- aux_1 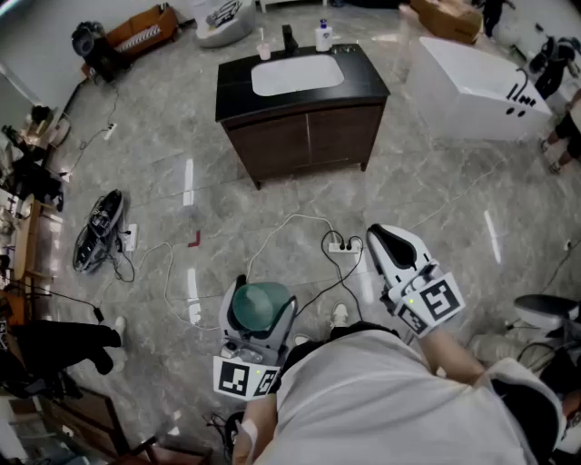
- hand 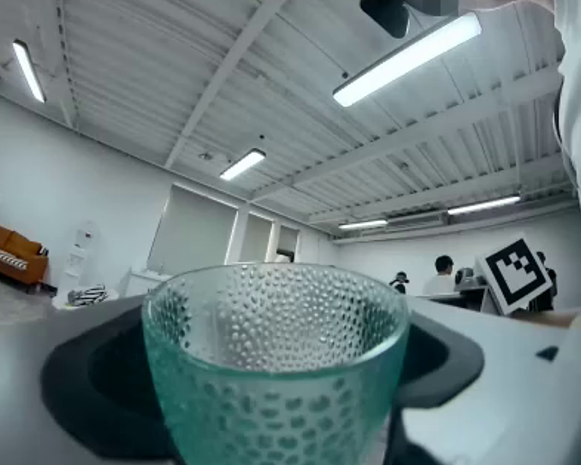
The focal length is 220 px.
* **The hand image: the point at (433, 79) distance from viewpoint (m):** 1.5
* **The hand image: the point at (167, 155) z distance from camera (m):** 3.5
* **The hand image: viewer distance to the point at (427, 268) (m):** 4.6
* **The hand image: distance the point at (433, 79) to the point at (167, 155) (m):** 4.0
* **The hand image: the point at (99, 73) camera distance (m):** 1.7
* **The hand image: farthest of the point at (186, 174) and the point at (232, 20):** point at (186, 174)
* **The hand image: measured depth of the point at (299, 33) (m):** 1.3
